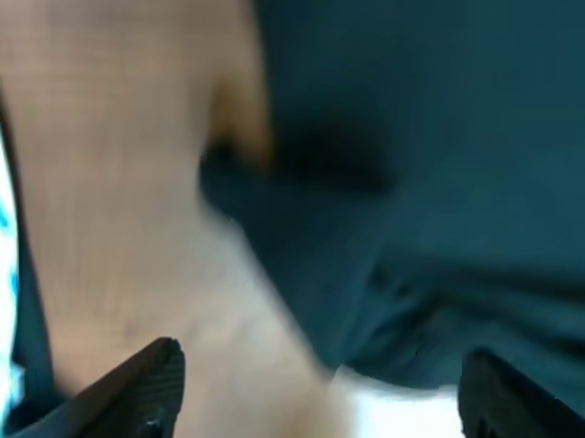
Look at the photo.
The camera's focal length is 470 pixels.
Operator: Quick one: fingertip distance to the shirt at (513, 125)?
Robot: 16.6cm.
